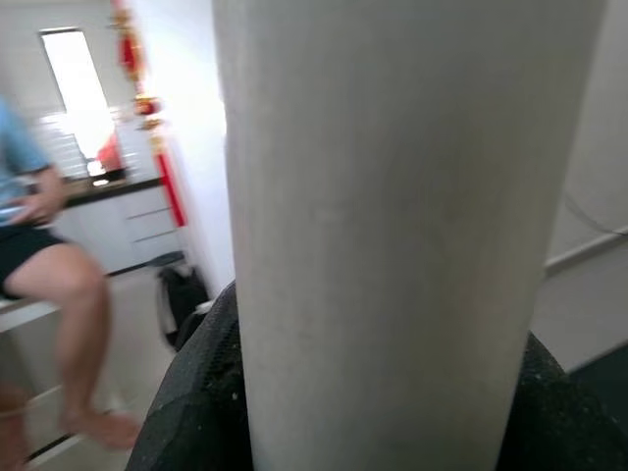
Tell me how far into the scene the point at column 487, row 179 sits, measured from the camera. 4.8cm
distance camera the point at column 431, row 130 4.6cm
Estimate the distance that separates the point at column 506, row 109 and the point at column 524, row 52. 0.6cm
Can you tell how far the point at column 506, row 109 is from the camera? 4.6cm
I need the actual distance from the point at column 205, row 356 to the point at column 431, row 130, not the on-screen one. 4.7cm
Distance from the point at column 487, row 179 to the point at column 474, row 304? 1.8cm
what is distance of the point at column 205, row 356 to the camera 6.2cm
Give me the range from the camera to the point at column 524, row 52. 4.4cm
